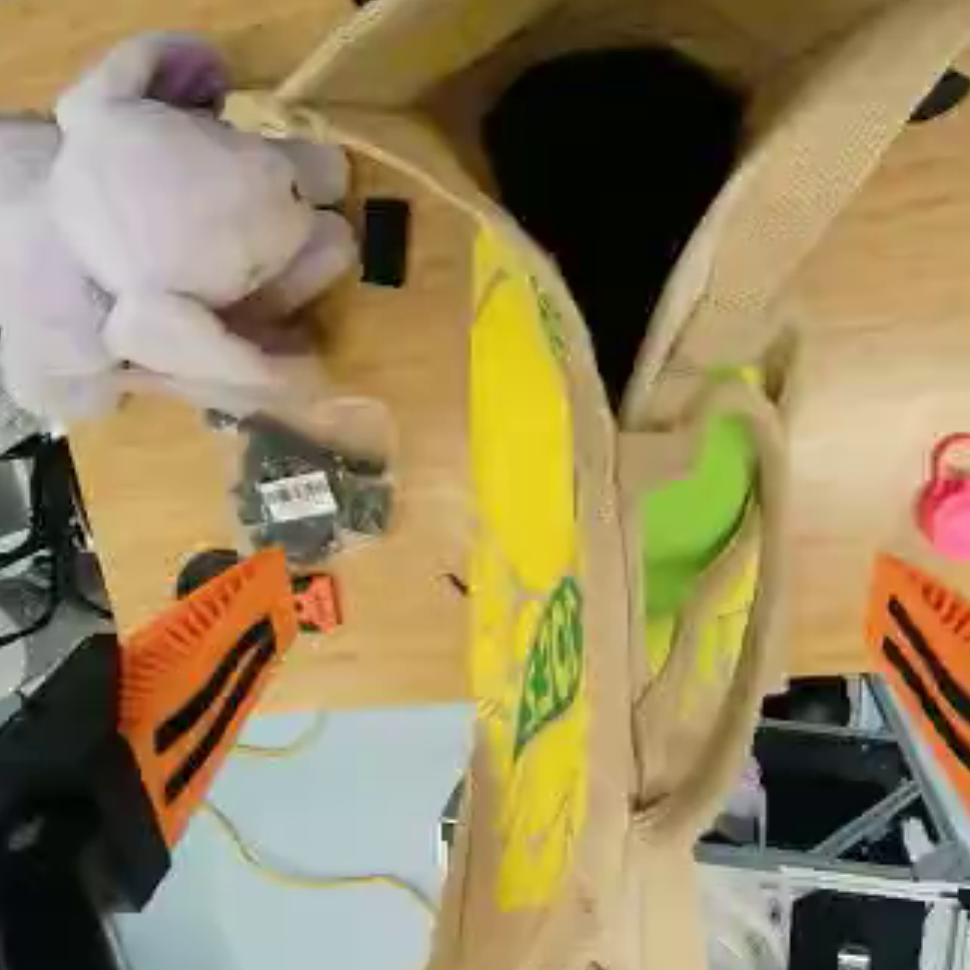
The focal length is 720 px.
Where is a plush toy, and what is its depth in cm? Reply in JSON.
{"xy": [139, 241], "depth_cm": 39.2}
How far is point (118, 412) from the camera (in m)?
0.598
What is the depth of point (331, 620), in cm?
58.9
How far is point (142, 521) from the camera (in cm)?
61.1
